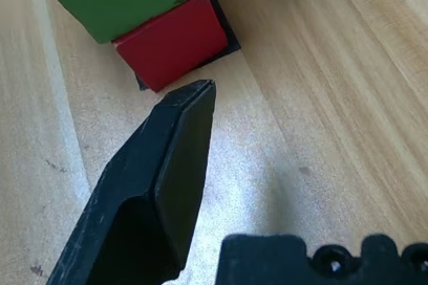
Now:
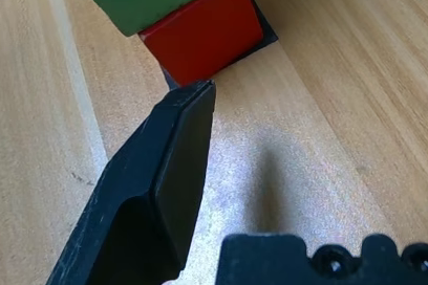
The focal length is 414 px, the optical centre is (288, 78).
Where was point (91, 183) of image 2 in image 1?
[64, 171]
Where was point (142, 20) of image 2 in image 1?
[115, 30]
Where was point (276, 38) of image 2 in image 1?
[239, 47]
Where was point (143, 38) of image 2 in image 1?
[115, 46]
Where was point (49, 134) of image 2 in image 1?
[26, 124]
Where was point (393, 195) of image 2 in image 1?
[329, 194]
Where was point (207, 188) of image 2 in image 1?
hidden
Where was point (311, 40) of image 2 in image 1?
[270, 51]
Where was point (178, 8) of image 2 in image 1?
[149, 20]
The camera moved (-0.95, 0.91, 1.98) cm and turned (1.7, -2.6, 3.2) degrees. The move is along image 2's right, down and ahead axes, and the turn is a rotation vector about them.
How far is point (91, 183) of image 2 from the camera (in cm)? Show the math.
Match in image 1: (64, 171)
Lens distortion: small
Corrected for the turn = (64, 171) rotated by (-1.7, 2.6, -3.2) degrees = (92, 193)
Disparity in y = 193 − 183 = 10 px
Pixels from centre = 193 − 78 = 115 px
Depth = (focal length × move down − pixels from centre × move ahead) ÷ disparity = (414 × 0.91 − 115 × 1.98) ÷ 10 = (376.74 − 227.7) ÷ 10 = 149.04 ÷ 10 = 14.9 cm
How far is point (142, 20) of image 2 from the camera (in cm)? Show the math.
Match in image 1: (115, 30)
Lens distortion: small
Corrected for the turn = (115, 30) rotated by (-1.7, 2.6, -3.2) degrees = (135, 52)
Disparity in y = 52 − 20 = 32 px
Pixels from centre = 52 − 78 = -26 px
Depth = (focal length × move down − pixels from centre × move ahead) ÷ disparity = (414 × 0.91 − (-26) × 1.98) ÷ 32 = (376.74 − (-51.48)) ÷ 32 = 428.22 ÷ 32 = 13.4 cm
